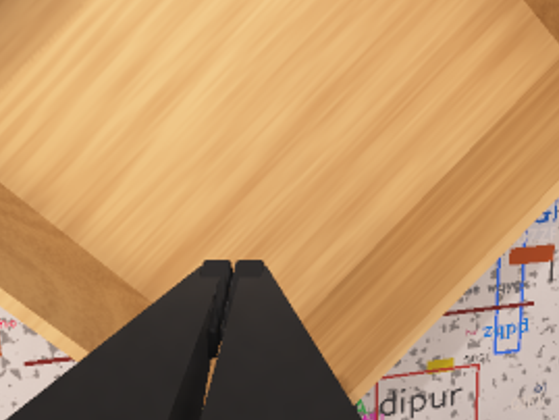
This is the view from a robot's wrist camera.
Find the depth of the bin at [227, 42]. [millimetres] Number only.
316

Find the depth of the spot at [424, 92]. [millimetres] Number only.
341

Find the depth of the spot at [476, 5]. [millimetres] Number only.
330

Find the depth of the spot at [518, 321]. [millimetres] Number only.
401

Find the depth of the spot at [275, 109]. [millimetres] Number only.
331

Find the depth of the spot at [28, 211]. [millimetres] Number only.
321

